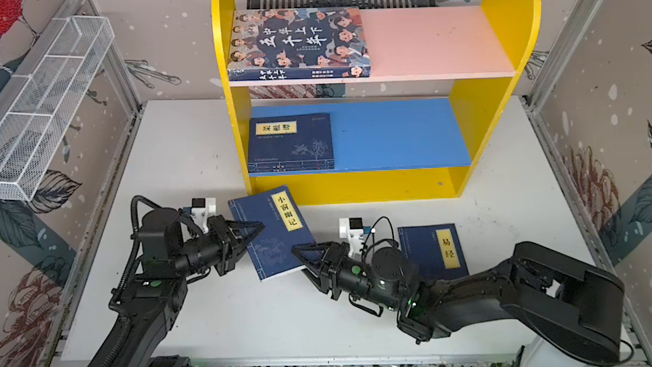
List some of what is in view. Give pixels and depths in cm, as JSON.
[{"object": "blue book under colourful book", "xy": [284, 143], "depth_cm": 92.8}, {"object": "colourful illustrated thick book", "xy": [268, 43], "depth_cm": 72.3}, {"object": "white wire mesh basket", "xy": [8, 164], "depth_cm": 70.6}, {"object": "yellow pink blue bookshelf", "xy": [435, 88], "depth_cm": 125.2}]
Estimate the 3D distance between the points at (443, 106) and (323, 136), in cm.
31.9
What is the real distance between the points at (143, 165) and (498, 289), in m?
0.885
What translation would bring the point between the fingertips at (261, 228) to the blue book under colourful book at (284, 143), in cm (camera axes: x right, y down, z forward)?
3.4, -16.1, 12.6
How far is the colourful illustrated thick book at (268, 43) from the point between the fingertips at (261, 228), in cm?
34.5
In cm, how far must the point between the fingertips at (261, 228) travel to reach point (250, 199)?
7.3
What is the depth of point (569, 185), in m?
1.099
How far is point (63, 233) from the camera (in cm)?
94.2
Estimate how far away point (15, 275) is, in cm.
80.6
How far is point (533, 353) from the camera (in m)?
0.590
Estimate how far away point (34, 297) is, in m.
0.842
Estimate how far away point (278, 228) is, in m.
0.803
